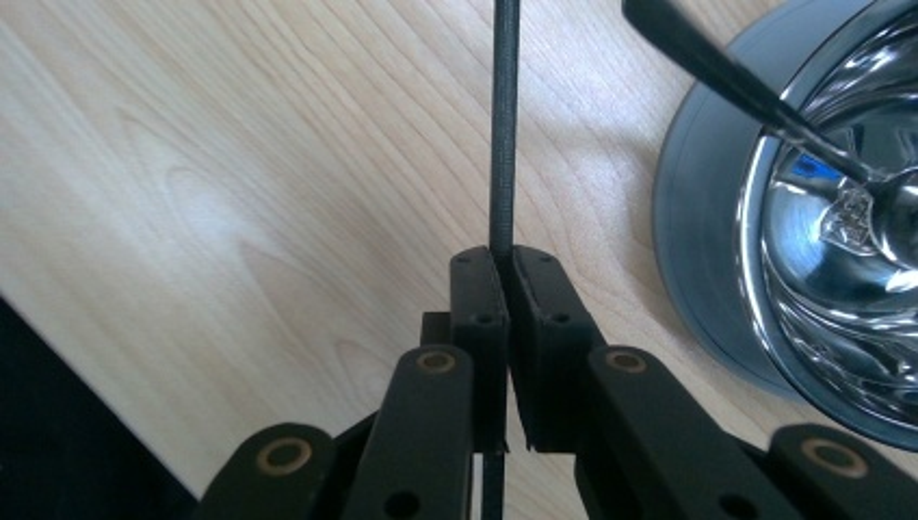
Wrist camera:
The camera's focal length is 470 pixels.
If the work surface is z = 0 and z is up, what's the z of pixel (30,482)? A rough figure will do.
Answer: It's 0 centimeters up.
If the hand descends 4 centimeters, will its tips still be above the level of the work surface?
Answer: yes
